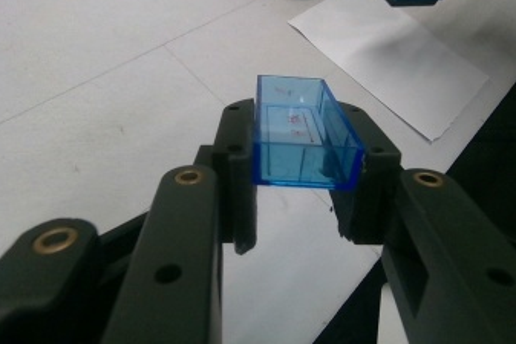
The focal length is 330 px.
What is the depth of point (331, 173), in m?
0.093
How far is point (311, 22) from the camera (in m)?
0.274
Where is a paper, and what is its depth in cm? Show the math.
Pixel: (424, 81)
Endpoints: (325, 0), (462, 111)
Span in pixels = sqrt((462 - 325)**2 + (111 - 0)**2) = 176 px
True span ~ 14.8 cm
Distance from the camera = focal length * true span / span in pixels = 330 * 14.8 / 176 = 27.8 cm
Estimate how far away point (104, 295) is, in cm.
6.3
